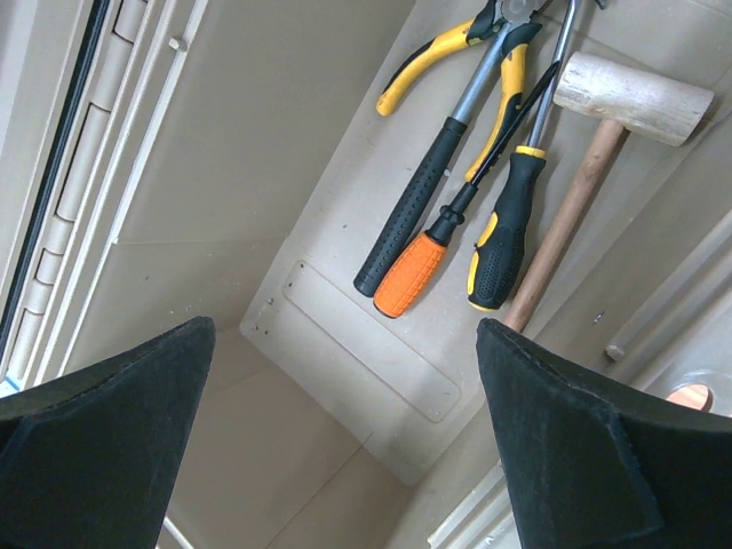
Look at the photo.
Depth check: which is nearer the camera, the orange-handled screwdriver at (410,275) or the wooden hammer at (635,97)? Reply in plain English.
Answer: In the depth comparison of the orange-handled screwdriver at (410,275) and the wooden hammer at (635,97), the closer one is the wooden hammer.
Looking at this photo, what's the depth of the black-and-yellow screwdriver at (503,230)? (in mm) Reply in plain English.
Answer: Along the camera's viewing axis, the black-and-yellow screwdriver at (503,230) is 266 mm out.
Tell me if pixel (339,92) is nearer to the camera than 500 mm. Yes or no?
Answer: Yes
